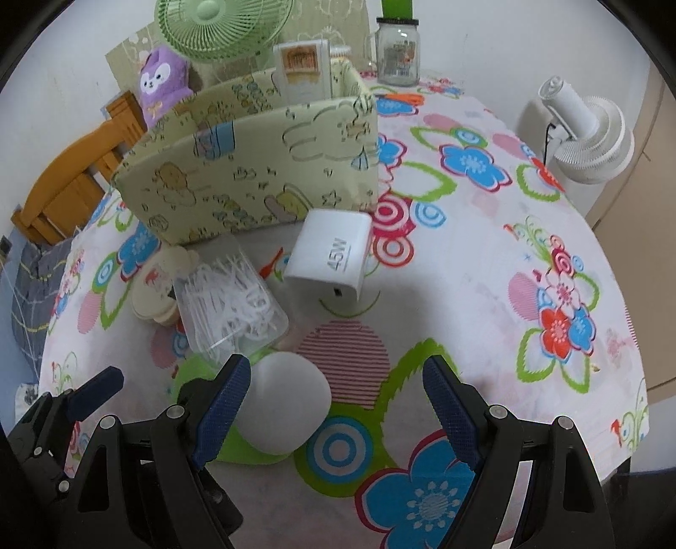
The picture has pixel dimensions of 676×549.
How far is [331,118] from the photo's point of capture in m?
0.12

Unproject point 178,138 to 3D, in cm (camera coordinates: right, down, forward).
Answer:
(-16.6, -15.8, 20.2)

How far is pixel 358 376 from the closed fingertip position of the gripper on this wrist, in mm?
24

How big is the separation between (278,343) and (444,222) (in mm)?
152

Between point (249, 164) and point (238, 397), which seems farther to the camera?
point (249, 164)

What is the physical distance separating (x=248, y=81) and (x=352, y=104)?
0.17 meters

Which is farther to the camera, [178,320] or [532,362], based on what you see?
[178,320]

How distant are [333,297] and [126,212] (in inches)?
13.16

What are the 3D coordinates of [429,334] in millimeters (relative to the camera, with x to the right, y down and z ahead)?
(57, 28, 151)

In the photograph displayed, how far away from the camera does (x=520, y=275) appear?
0.16 meters

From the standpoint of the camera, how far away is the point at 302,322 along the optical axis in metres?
0.17

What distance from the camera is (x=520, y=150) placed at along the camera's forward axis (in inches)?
9.37

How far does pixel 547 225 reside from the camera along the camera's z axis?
17.9cm

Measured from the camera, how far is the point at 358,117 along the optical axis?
0.12 m

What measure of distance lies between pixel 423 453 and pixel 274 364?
9.6 centimetres

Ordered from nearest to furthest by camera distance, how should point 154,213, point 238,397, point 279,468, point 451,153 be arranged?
point 238,397, point 279,468, point 154,213, point 451,153

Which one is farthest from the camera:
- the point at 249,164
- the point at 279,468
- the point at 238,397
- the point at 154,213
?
the point at 154,213

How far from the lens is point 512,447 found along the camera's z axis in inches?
2.03

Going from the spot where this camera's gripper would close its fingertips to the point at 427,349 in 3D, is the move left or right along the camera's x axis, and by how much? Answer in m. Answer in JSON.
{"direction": "right", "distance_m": 0.053}

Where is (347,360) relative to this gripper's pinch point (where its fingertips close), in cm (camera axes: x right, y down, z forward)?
(0.5, 0.5, 2.1)

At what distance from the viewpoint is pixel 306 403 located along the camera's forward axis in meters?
0.12

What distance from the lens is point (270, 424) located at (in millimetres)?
111

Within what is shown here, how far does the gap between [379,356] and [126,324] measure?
0.22 metres

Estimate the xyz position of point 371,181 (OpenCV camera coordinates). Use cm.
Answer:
(2.4, -7.4, 16.8)

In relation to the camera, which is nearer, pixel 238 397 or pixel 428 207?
pixel 238 397

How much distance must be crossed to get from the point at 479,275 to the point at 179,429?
19.0 cm

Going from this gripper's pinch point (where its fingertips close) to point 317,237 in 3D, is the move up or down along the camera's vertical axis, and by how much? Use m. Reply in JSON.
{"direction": "up", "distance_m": 0.069}
